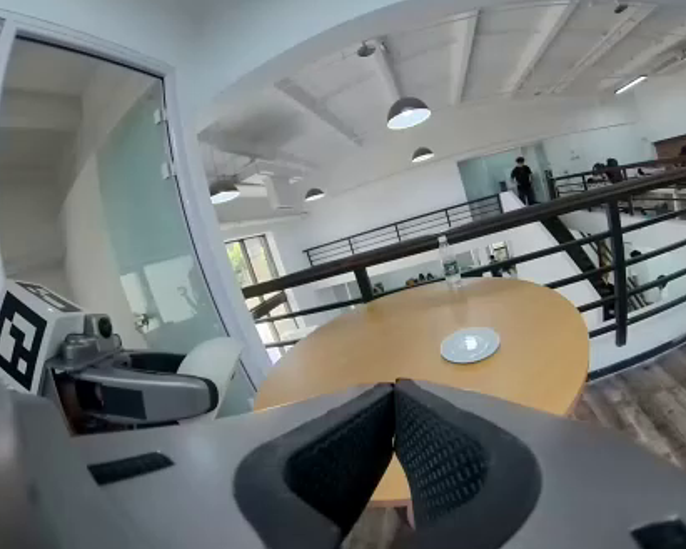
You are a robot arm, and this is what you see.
Prompt: Which would the camera see as farther away: the point at x=441, y=144 or the point at x=366, y=104?
Response: The point at x=441, y=144 is the farther one.

Prompt: Can you tell if the point at x=348, y=207 is more than 4.4 meters away from the camera?
Response: Yes.

Prompt: Estimate how far from the lens the point at x=431, y=34 is. Measure in meters.
Response: It's roughly 2.84 meters from the lens.

Prompt: which of the point at x=521, y=117 and the point at x=217, y=80 does the camera see from farther away
Response: The point at x=521, y=117 is further away.

Prompt: What's the z-distance of the point at x=201, y=277 from the camera in meters?
Response: 1.35 meters, roughly.

